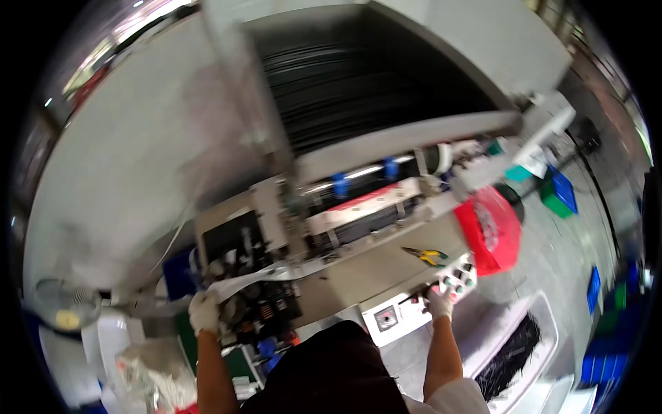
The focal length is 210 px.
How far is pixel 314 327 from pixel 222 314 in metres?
0.74

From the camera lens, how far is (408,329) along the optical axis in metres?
0.60

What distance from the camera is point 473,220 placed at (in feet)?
2.01

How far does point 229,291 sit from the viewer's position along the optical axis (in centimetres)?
46.3

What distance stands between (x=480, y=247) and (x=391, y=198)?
1.374 ft

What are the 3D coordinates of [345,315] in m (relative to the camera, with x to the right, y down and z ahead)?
(0.055, 0.510, 1.062)

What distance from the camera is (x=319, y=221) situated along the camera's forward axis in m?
0.42

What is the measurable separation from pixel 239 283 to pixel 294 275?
153mm

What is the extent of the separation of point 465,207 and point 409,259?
27.4cm

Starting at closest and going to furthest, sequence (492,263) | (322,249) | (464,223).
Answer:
(322,249) → (492,263) → (464,223)

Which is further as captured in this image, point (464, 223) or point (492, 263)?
point (464, 223)

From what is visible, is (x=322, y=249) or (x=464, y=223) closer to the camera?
(x=322, y=249)

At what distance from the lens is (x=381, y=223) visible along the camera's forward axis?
0.53 m

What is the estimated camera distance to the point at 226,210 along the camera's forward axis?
26.30 inches

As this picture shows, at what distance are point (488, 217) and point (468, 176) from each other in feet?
1.19

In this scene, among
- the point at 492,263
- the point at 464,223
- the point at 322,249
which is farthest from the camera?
the point at 464,223

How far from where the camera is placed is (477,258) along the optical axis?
618mm

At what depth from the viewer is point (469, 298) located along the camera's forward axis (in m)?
1.01

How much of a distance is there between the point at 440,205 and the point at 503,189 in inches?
45.71

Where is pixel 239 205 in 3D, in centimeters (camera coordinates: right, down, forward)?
(-32.1, -5.3, 65.9)

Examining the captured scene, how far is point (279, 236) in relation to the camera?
505 mm

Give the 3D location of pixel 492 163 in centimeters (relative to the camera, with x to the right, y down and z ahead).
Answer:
(55.0, -20.1, 57.4)
